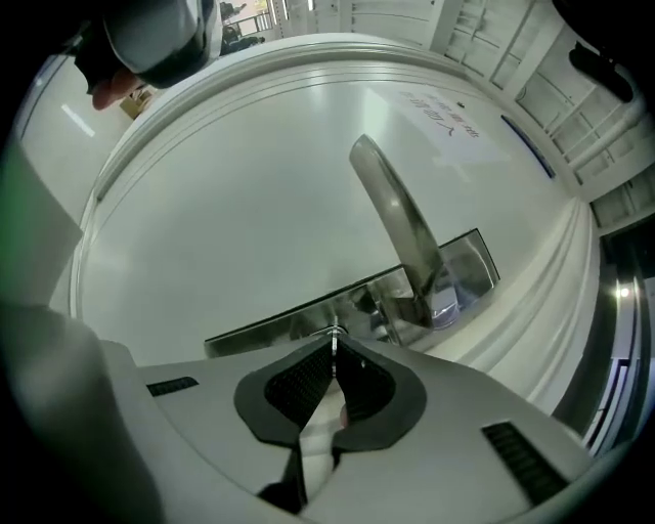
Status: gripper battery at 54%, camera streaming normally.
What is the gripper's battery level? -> The gripper's battery is at 54%.
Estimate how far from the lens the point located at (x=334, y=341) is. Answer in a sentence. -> It's 0.097 m away.
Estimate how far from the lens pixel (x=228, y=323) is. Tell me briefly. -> Close to 0.129 m.
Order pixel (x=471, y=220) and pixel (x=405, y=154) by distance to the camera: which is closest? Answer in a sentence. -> Pixel (x=471, y=220) is the nearer one.
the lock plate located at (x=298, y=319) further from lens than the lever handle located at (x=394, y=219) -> Yep.
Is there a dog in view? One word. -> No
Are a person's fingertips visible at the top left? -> Yes, they are.
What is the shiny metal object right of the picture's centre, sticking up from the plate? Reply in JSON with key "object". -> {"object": "door handle"}
